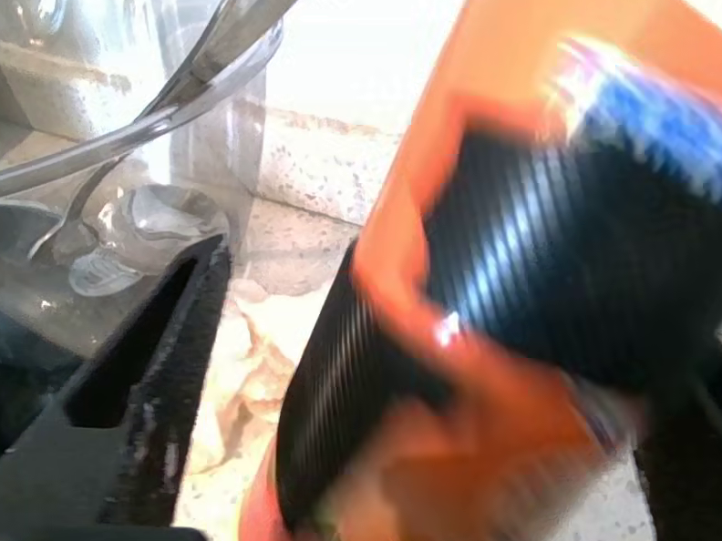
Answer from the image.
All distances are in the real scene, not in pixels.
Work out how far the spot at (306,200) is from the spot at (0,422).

5.7 inches.

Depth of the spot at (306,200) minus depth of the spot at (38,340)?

2.8 inches.

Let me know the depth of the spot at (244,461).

7.2 inches.

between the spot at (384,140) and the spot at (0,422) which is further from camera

The spot at (384,140).

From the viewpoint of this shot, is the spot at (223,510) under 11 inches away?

Yes.

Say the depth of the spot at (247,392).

7.8 inches.

